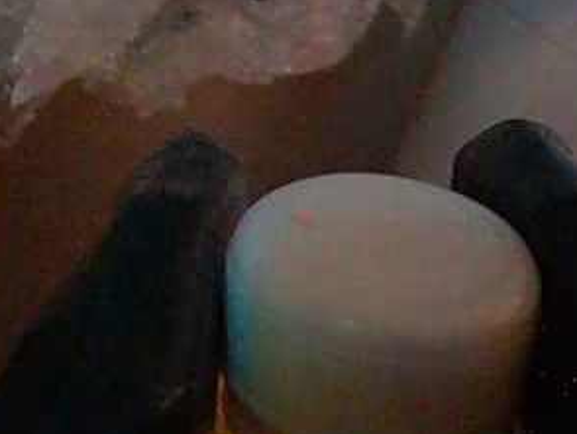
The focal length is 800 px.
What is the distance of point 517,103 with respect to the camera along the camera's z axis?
2.454 ft

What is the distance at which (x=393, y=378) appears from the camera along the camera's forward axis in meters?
0.066

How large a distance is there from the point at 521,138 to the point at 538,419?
32 millimetres

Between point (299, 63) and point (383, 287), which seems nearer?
point (383, 287)

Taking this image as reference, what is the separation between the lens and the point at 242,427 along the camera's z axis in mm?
74

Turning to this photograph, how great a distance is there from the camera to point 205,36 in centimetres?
30.9

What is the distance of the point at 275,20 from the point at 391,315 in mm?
271

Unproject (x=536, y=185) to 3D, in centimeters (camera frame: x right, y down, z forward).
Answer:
(2.5, -0.3, 8.0)

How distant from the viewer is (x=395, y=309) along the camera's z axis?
66 millimetres

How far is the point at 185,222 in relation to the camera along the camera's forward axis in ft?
0.243

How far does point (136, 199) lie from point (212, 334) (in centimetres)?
1.8

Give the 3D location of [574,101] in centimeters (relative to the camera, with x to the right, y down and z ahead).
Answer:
(25.5, -10.3, 70.4)

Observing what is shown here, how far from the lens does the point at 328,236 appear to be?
0.073 meters

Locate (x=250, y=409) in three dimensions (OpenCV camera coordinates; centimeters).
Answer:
(-0.3, 1.7, 7.2)

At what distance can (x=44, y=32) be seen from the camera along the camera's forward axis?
0.893 ft

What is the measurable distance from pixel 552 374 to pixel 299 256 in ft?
0.080

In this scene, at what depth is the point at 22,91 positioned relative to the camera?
11.46 inches

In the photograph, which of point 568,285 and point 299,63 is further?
point 299,63

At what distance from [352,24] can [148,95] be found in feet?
0.307
